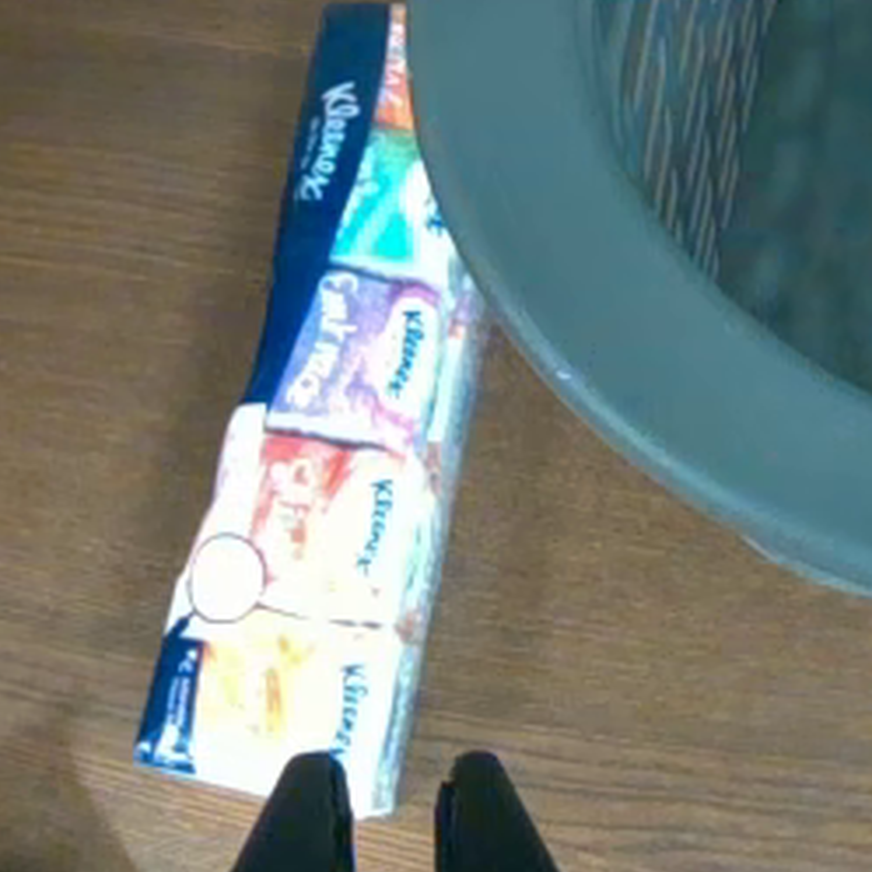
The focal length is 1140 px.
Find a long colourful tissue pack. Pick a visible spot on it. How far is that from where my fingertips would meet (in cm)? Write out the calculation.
Where the fingertips would meet: at (432, 816), depth ~ 9.5 cm
Long colourful tissue pack: at (313, 569), depth ~ 34.1 cm
Forward = object depth - fingertip depth = 34.1 - 9.5 = 24.6 cm
Right of the fingertips ~ -3.8 cm
Down from the fingertips ~ 1.3 cm
Total distance = sqrt(forward**2 + right**2 + down**2) = sqrt(24.6**2 + (-3.8)**2 + 1.3**2) = 24.9 cm
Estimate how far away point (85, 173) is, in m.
0.47
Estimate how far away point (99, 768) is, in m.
0.39
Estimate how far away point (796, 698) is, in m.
0.36
